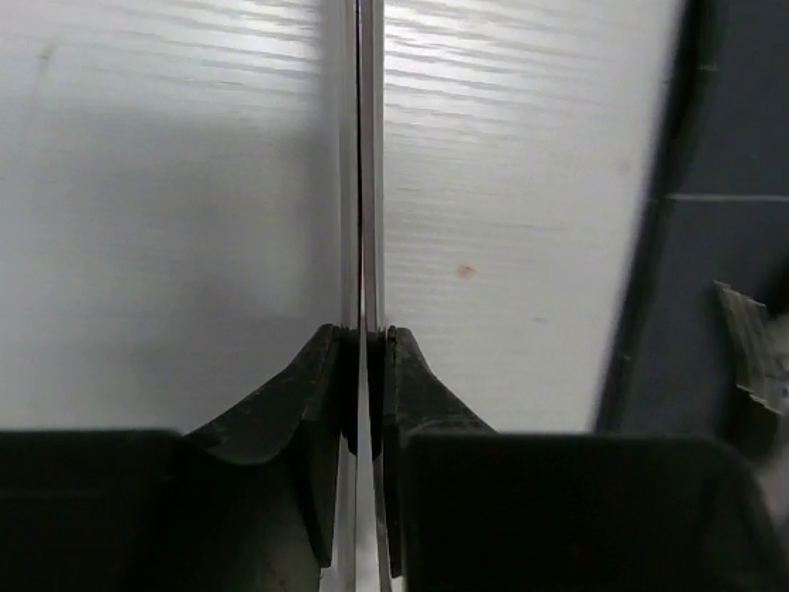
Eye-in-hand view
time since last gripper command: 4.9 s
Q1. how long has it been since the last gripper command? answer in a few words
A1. 4.9 s

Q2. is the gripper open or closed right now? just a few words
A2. closed, or very nearly

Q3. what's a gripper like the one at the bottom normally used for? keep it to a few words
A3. grabbing and holding things

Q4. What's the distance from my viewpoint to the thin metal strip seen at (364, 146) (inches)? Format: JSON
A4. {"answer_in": 5.5}

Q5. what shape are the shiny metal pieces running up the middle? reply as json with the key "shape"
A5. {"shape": "long, thin and straight"}

